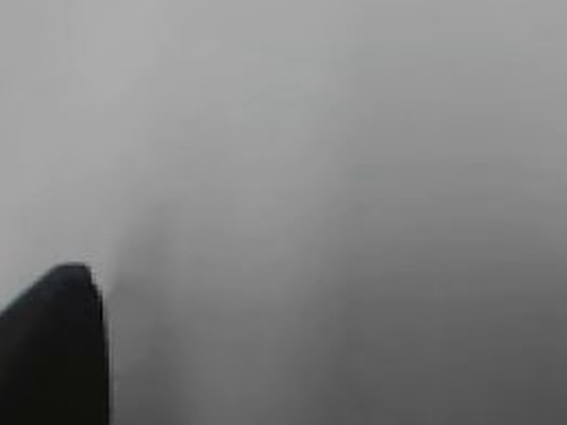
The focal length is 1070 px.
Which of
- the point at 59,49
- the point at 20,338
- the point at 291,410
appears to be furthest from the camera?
the point at 59,49

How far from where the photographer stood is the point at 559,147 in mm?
145

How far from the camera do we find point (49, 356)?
0.104 meters

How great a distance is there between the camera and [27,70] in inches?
6.16

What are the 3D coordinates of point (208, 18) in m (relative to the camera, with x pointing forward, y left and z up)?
(0.159, 0.011, 0.029)

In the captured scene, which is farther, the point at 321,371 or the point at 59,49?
the point at 59,49

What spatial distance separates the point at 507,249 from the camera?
13.9cm

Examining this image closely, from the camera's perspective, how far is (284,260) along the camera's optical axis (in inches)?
5.54

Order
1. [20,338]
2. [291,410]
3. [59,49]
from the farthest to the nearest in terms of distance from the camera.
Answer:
1. [59,49]
2. [291,410]
3. [20,338]

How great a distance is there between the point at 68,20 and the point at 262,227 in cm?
4.5

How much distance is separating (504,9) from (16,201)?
0.075 meters

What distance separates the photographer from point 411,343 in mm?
135

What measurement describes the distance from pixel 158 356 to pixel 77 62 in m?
0.046

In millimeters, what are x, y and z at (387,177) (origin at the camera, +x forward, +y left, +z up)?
(145, -14, 5)

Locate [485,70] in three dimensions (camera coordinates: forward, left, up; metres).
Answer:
(0.151, -0.029, 0.020)

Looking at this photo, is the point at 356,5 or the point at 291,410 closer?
the point at 291,410

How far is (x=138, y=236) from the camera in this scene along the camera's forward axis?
14.4 cm

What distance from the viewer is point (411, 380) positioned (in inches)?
5.23

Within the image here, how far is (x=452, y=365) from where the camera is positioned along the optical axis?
0.437 ft

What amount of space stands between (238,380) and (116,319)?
1.8 centimetres

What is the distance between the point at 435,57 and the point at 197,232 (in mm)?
43

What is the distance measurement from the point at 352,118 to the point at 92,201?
37 millimetres
